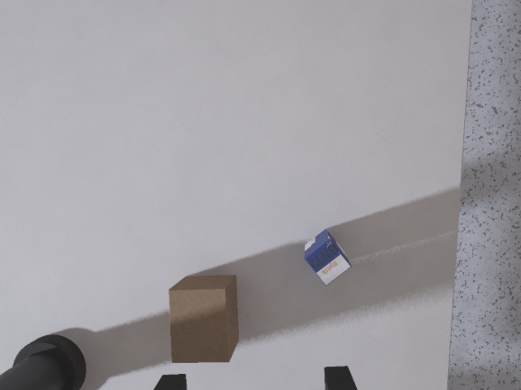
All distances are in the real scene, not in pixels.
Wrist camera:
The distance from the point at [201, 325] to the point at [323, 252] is 16.4cm.
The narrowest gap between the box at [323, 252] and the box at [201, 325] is 9.6cm.
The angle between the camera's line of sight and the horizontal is 83°.
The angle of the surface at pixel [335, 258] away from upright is 90°.
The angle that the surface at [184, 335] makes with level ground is 0°.
